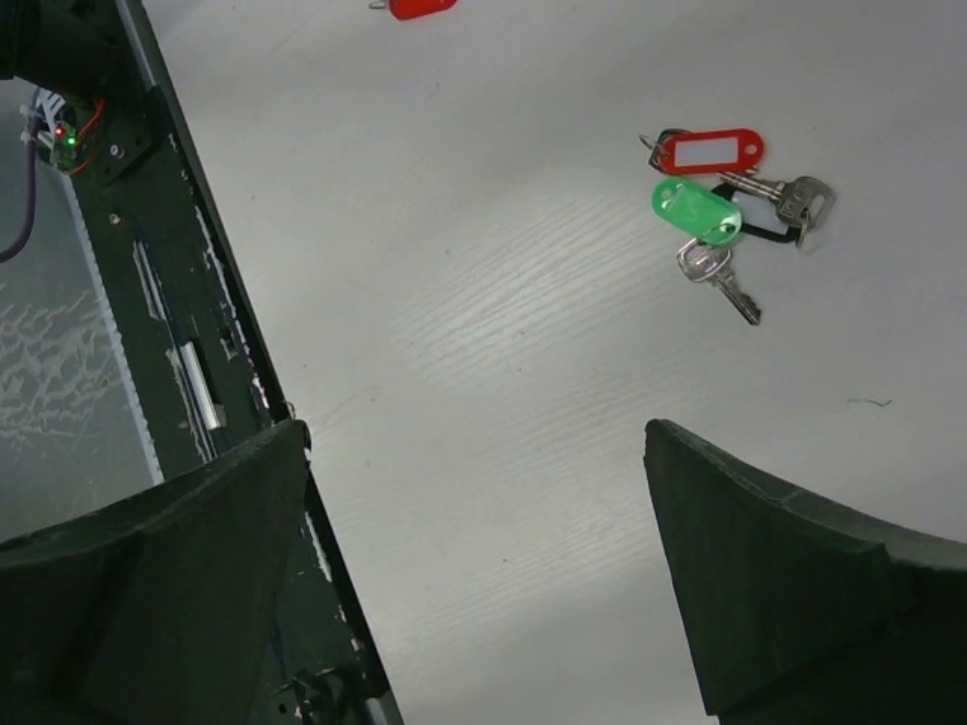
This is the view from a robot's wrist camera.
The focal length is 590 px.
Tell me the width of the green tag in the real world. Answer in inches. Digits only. 0.9
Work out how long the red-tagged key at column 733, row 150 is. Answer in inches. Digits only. 1.9
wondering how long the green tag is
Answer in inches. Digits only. 1.8
